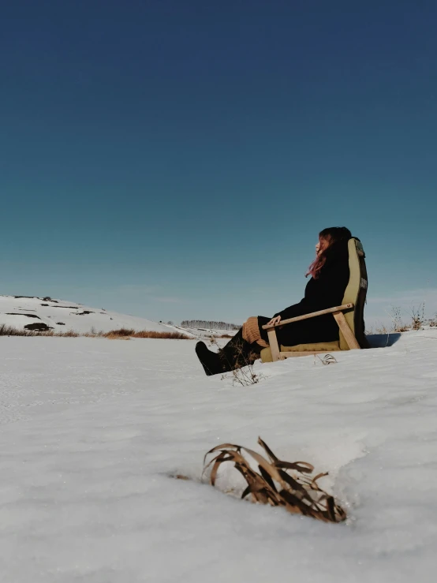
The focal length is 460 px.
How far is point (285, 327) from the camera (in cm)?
321.8
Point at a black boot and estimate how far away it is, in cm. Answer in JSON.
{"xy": [238, 353], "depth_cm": 326.1}
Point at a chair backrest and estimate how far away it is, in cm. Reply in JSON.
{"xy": [356, 293], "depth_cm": 298.7}
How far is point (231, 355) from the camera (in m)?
3.257
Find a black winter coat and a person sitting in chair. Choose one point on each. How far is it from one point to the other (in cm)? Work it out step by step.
Black winter coat: pixel (319, 301), depth: about 311.3 cm
Person sitting in chair: pixel (300, 330), depth: about 317.8 cm
Difference in the image plane: about 23.3 cm
Depth difference = 317.8 - 311.3 = 6.5 cm
Total distance = sqrt(difference in the image plane^2 + depth difference^2) = sqrt(23.3^2 + 6.5^2) = 24.2 cm
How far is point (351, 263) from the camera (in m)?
3.054
